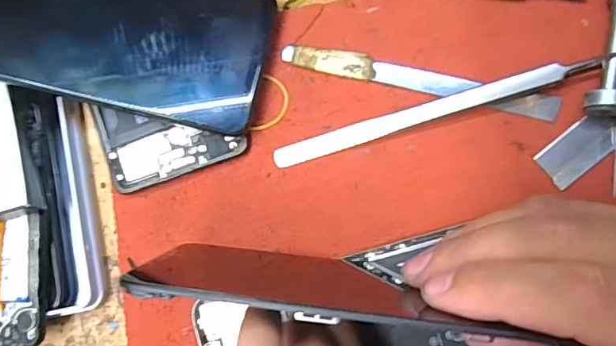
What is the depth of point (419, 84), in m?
0.23
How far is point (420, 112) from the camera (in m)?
0.22
